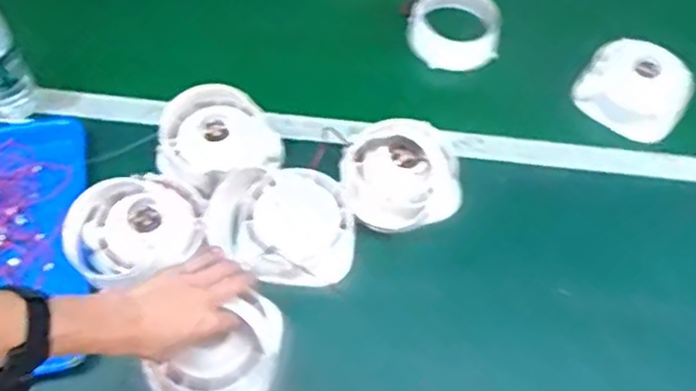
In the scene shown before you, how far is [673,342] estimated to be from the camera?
3.176ft

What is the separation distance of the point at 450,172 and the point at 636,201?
286 millimetres

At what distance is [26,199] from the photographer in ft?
2.777

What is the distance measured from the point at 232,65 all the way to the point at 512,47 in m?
0.491

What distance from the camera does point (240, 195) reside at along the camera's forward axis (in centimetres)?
83.0

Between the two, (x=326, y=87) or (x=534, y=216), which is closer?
(x=534, y=216)

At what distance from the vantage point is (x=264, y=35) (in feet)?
3.999

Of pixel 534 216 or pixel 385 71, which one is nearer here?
pixel 534 216

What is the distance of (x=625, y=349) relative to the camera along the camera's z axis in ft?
3.234

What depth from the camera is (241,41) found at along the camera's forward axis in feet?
3.999

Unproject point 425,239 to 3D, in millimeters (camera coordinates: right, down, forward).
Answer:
(106, 60, 946)

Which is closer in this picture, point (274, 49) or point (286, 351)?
point (286, 351)

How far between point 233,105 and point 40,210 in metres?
0.269

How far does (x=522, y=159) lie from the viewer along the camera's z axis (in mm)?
915

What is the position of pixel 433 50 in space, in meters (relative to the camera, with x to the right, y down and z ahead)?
(0.127, -0.217, 1.027)

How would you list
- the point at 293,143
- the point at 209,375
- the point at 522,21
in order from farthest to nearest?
the point at 522,21, the point at 293,143, the point at 209,375

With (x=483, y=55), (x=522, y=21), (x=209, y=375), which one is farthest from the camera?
(x=522, y=21)

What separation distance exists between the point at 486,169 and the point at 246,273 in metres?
0.357

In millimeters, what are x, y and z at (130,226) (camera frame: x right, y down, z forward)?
(-248, 35, 785)

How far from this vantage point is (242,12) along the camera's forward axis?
1215 millimetres

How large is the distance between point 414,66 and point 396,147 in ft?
1.348

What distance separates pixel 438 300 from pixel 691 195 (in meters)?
0.372

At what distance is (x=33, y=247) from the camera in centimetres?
81.6
